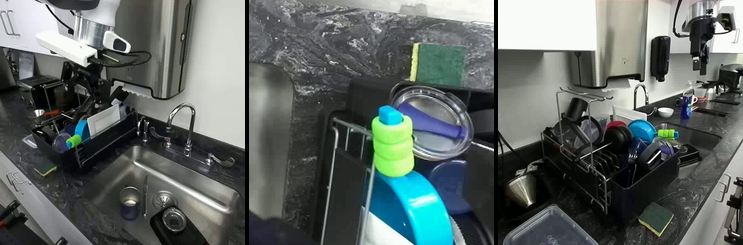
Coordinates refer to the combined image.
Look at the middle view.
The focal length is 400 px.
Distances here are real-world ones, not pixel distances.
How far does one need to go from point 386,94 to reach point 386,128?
72mm

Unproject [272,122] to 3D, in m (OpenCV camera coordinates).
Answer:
(-0.163, -0.001, 0.650)

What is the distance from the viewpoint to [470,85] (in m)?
0.644

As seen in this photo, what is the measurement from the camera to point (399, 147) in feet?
1.270

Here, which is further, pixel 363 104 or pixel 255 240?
pixel 363 104

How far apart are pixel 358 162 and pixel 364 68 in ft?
0.552

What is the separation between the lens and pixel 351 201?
0.467 m

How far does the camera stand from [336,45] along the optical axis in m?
0.544

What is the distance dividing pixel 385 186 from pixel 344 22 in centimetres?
23.9

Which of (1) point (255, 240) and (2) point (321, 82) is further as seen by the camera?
(2) point (321, 82)

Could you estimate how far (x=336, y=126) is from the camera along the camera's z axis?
510 millimetres

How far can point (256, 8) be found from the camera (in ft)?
1.596

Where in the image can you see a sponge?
(442, 63)

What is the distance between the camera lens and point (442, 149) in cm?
44.3

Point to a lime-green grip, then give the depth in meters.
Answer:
(392, 144), 0.385 meters

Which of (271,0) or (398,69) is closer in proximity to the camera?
(271,0)

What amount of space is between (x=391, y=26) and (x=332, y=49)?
9.3 centimetres

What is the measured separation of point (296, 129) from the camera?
0.547 m

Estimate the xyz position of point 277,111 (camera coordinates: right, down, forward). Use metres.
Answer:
(-0.144, -0.017, 0.611)
